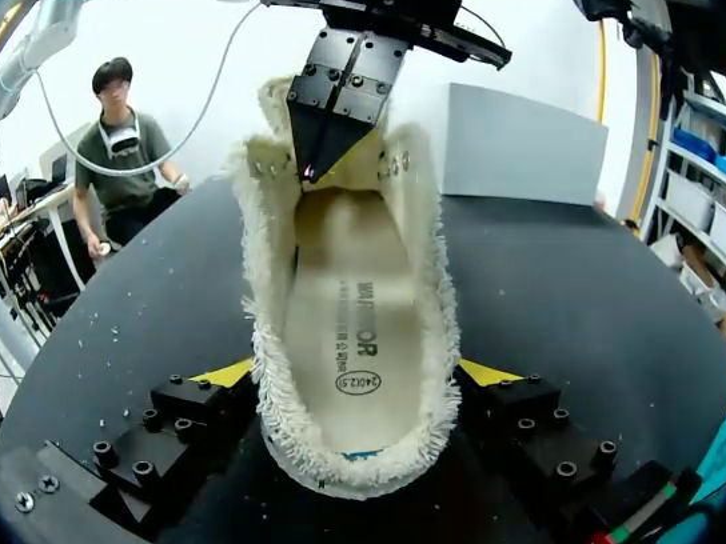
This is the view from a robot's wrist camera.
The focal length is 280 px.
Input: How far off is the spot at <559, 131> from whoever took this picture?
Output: Maybe 280 millimetres.
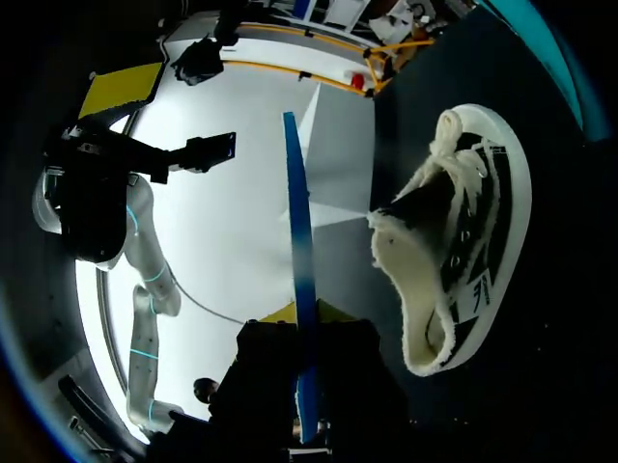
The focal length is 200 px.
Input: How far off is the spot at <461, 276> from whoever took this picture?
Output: Maybe 100 millimetres.
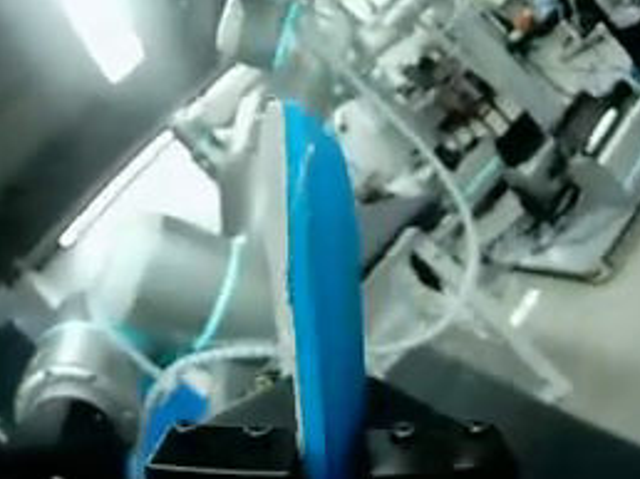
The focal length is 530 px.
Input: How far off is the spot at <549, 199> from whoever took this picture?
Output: Maybe 2159 millimetres.
